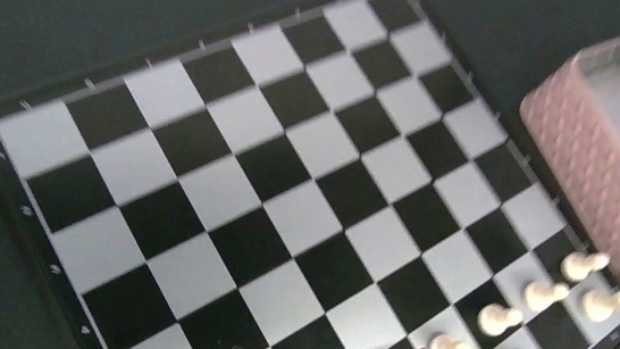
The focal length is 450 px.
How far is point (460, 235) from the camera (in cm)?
25.3
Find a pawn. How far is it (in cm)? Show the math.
Location: (539, 295)
Opposite edges: (525, 296), (566, 296)
Span in the image = 566 - 525 = 41 px
Real span ~ 2.1 cm
Distance from the camera = focal length * real span / span in the image = 450 * 2.1 / 41 = 23.0 cm
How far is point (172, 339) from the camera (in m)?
0.205
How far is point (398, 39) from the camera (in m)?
0.284
